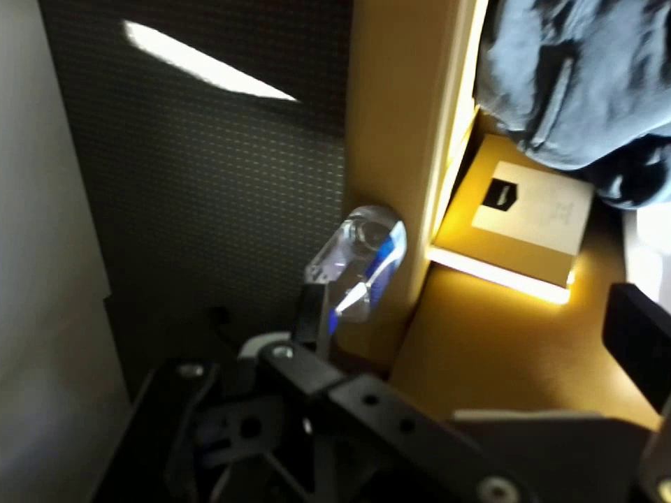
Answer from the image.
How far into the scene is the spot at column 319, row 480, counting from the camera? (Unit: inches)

4.0

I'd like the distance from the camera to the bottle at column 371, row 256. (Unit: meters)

0.481

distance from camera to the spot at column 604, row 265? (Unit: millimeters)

597

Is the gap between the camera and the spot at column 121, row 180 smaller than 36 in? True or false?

False

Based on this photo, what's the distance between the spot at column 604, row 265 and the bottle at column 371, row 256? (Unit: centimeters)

31.3

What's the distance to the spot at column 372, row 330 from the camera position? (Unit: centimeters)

64.2

